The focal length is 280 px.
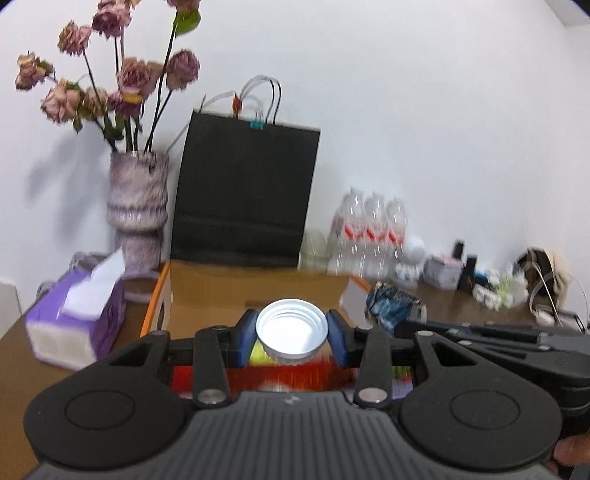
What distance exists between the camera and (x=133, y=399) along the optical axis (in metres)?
0.051

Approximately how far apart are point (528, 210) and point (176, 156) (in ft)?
4.218

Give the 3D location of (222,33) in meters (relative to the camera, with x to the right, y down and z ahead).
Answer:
(-0.161, -0.489, 0.472)

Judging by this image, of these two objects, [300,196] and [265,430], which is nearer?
[265,430]

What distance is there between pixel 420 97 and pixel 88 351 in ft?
2.846

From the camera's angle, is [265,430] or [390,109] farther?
[390,109]

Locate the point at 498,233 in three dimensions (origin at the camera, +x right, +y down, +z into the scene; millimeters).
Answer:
(773, -56, 828)

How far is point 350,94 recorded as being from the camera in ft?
1.912

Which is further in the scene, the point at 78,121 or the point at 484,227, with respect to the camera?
the point at 484,227

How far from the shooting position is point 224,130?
46.6cm

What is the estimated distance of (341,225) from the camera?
636mm

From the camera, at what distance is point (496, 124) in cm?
69.2

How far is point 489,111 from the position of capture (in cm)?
67.1

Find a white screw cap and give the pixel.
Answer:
(292, 329)

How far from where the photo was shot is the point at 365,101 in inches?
23.42

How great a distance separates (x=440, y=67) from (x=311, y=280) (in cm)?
72.1

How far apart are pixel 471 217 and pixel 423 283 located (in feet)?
0.969

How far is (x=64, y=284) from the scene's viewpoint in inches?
10.53

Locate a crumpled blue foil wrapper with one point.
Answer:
(395, 305)
